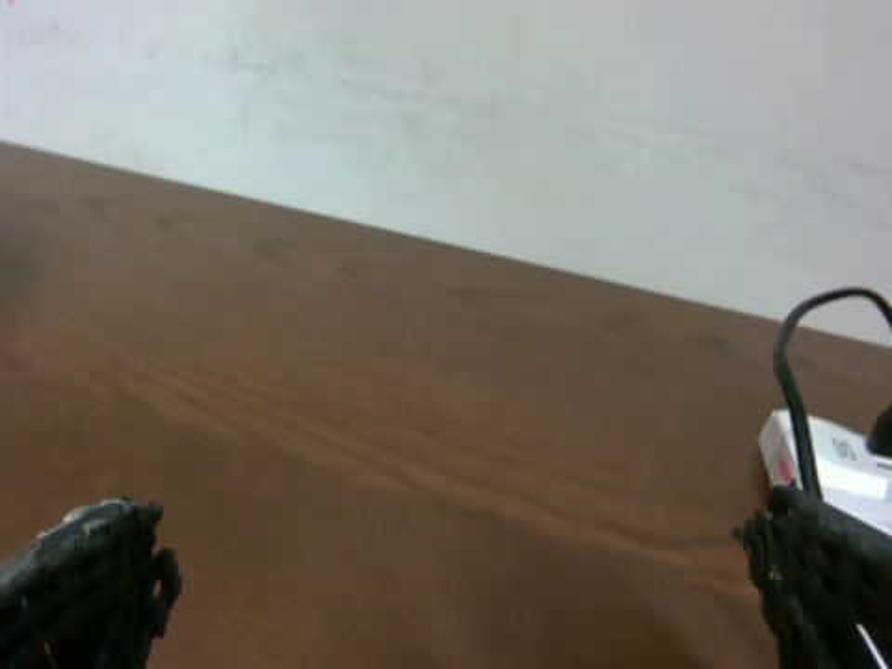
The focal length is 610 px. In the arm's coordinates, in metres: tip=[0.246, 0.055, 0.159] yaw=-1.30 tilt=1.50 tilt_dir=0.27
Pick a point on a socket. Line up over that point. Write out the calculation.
Socket: pixel (848, 471)
Spot straight below the gripper: below the image
Gap right in the image ~ 0.224 m
Gap up in the image ~ 0.174 m
Image right, in the arm's axes = (cos(yaw), sin(yaw)) = (cos(-1.30), sin(-1.30)) = (0.267, -0.964)
Image up, in the arm's axes = (-sin(yaw), cos(yaw)) = (0.964, 0.267)
Move = gap right * image right + gap up * image up = 0.224 * (0.267, -0.964) + 0.174 * (0.964, 0.267) = (0.228, -0.169) m
New position = tip + move = (0.246, 0.055) + (0.228, -0.169) = (0.474, -0.114) m
Distance to move = sqrt(0.228**2 + (-0.169)**2) = 0.284 m
Lined up before the move (within 0.02 m)? 0.284 >= 0.02, so no
